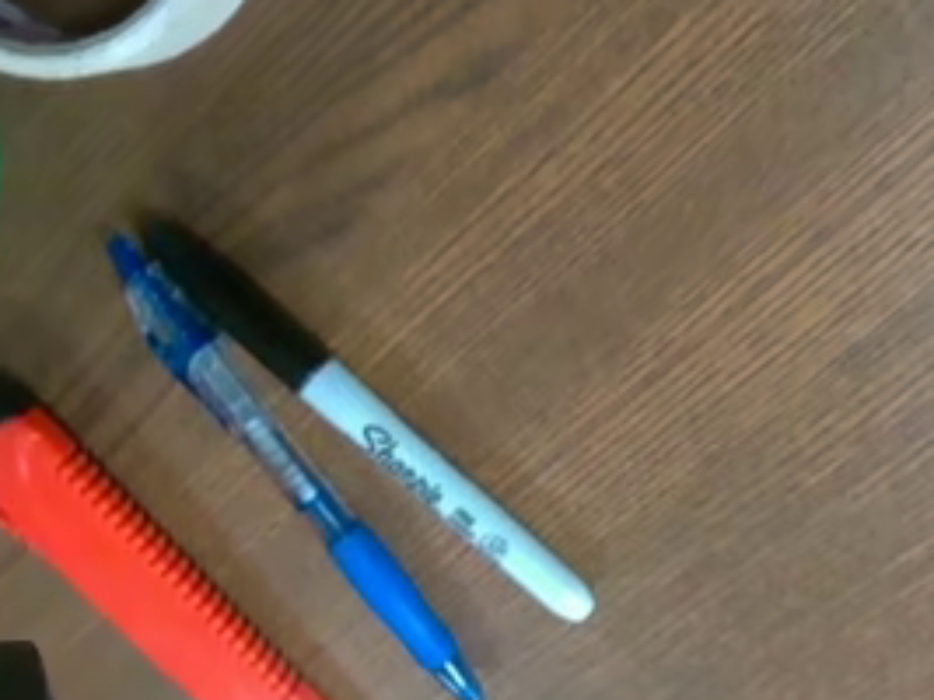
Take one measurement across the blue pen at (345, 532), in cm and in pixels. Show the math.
True size ≈ 14.2 cm
Edges: (109, 253), (485, 696)
Apparent size = √((485 - 109)² + (696 - 253)²) = 581 px
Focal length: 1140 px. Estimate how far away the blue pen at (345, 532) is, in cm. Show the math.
Depth = focal length × true size / apparent size = 1140 × 14.2 / 581 = 27.9 cm
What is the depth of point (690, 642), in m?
0.28
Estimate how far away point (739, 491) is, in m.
0.27
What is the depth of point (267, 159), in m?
0.26
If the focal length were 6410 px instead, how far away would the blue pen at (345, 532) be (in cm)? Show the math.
Depth = focal length × true size / apparent size = 6410 × 14.2 / 581 = 156.7 cm
